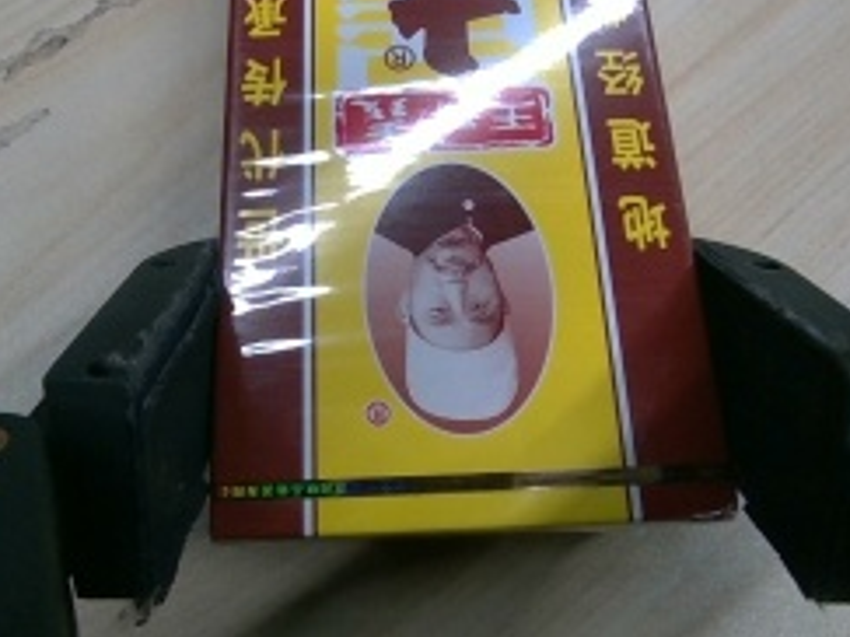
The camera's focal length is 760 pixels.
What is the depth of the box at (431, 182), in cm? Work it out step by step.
Real size ≈ 5.3 cm
Opposite edges: (225, 182), (676, 182)
Size in pixels = 676 − 225 = 451 px
Depth = focal length × real size / size in pixels = 760 × 5.3 / 451 = 8.9 cm
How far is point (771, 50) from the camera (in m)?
0.133
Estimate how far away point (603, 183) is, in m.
0.089
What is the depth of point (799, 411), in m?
0.071
